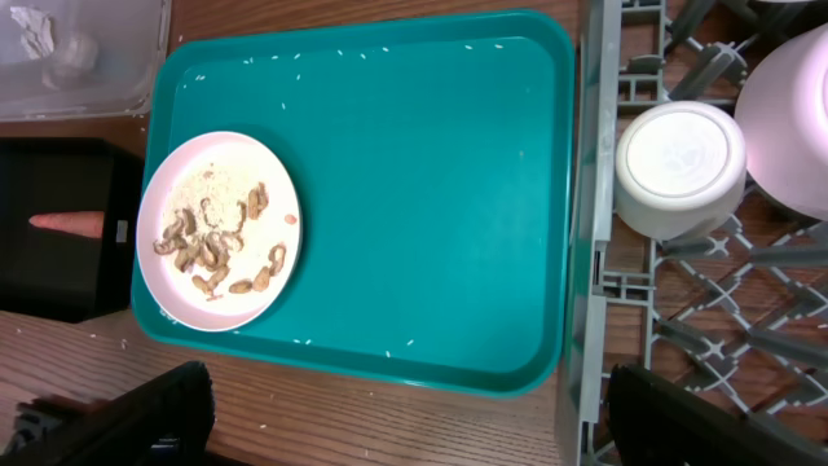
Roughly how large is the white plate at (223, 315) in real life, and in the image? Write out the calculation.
Actual size ≈ 18.4 cm
Opposite edges: (218, 132), (218, 330)
Apparent size = 330 − 132 = 198 px
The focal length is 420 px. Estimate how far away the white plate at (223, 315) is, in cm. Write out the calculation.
Depth = focal length × actual size ÷ apparent size = 420 × 18.4 ÷ 198 = 39.0 cm
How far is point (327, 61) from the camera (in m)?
0.39
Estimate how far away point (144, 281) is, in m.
0.42
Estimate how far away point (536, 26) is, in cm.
33.0
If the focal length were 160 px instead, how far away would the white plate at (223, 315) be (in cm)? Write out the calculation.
Depth = focal length × actual size ÷ apparent size = 160 × 18.4 ÷ 198 = 14.9 cm
